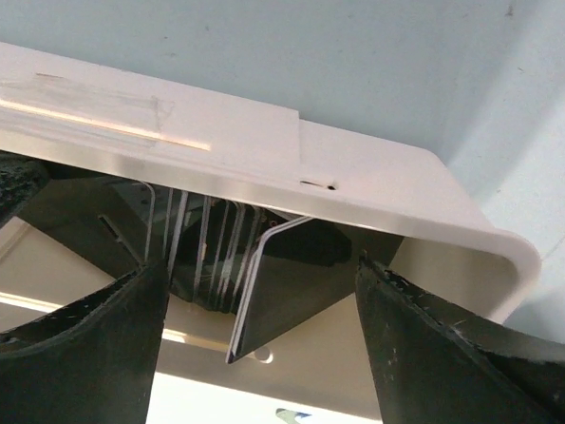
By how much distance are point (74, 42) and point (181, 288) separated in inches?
3.87

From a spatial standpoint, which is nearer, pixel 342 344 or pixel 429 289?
pixel 429 289

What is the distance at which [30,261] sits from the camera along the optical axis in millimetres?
170

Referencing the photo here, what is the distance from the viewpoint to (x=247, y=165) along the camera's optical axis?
10.4 cm

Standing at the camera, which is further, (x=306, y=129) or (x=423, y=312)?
(x=306, y=129)

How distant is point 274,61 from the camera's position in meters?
0.141

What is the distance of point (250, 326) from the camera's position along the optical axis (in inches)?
5.56

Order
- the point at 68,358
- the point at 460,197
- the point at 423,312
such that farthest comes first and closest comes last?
the point at 460,197 > the point at 423,312 > the point at 68,358

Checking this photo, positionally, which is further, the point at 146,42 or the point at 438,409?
the point at 146,42

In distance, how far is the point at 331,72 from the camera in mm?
142

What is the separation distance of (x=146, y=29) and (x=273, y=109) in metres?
0.051

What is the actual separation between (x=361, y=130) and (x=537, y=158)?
67 mm

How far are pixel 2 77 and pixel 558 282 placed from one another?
23.3 cm

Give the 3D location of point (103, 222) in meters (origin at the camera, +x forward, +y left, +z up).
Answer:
(0.160, 0.072, -0.004)

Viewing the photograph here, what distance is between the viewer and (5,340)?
7.3 cm

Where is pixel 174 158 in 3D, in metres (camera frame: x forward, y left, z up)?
(0.098, 0.026, 0.013)

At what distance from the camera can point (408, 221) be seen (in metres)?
0.100

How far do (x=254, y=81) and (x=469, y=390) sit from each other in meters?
0.115

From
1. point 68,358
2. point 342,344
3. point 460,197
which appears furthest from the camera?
point 342,344

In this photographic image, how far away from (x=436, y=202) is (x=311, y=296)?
6.3 cm

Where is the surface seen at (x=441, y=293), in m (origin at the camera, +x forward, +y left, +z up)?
(0.143, -0.054, -0.028)

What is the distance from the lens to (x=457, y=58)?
0.137 metres

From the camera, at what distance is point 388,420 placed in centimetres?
11.2
